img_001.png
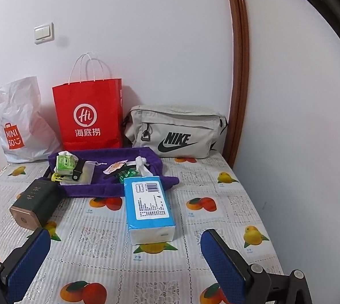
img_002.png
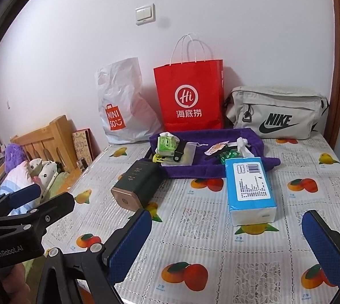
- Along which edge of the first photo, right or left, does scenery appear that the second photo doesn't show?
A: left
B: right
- B: right
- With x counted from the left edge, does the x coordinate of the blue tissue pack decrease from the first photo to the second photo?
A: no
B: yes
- A: no
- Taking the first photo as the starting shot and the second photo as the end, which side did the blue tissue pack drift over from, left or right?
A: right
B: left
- B: left
